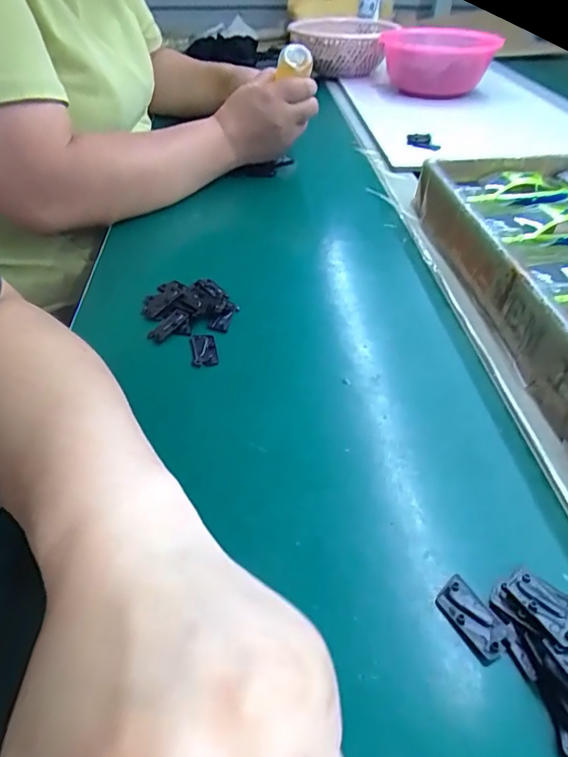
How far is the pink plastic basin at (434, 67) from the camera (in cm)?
78.3
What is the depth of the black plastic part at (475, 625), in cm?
21.9
